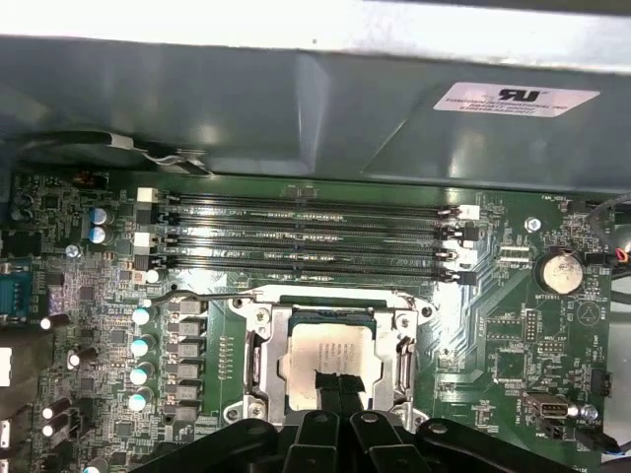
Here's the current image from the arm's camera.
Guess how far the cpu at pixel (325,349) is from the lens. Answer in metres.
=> Close to 0.189m.
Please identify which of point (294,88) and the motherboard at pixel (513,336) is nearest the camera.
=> Point (294,88) is in front.
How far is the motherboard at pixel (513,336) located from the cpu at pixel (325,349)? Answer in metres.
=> That's roughly 0.097m.
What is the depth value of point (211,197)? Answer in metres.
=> Close to 0.193m.
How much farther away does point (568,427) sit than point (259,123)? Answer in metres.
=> That's about 0.080m.
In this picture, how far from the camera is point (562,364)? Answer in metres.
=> 0.200m from the camera.
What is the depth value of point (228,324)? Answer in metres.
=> It's about 0.195m away.
